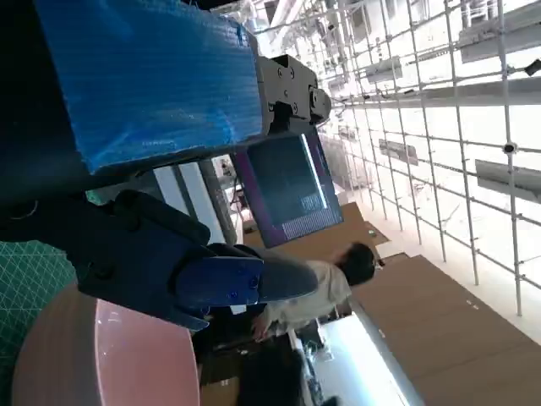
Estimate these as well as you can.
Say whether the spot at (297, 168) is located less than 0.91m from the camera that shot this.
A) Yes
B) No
B
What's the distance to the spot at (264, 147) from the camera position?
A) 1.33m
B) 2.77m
A
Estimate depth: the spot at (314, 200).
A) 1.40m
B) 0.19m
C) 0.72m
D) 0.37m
A
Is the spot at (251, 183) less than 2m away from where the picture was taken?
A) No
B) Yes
B
